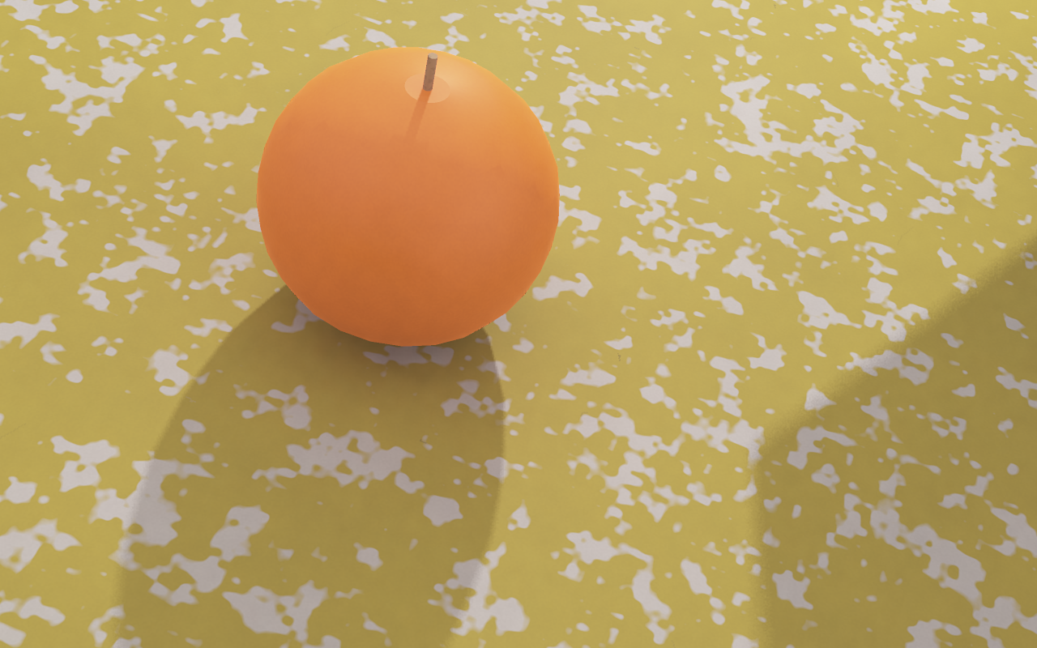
How far is pixel (864, 231) from me, looking through this camera?
Answer:
The camera sees pixel (864, 231) at a depth of 0.511 meters.
Please give distance of pixel (864, 231) from pixel (424, 70).
Answer:
From pixel (864, 231) to pixel (424, 70) it is 0.174 meters.
Tell me if pixel (433, 215) is nearer to the camera than 0.52 meters. Answer yes or no.
Answer:
Yes
Which sits closer to the camera, pixel (412, 39) or pixel (337, 121), in this frame?
Answer:
Of pixel (412, 39) and pixel (337, 121), the one in front from the camera's view is pixel (337, 121).
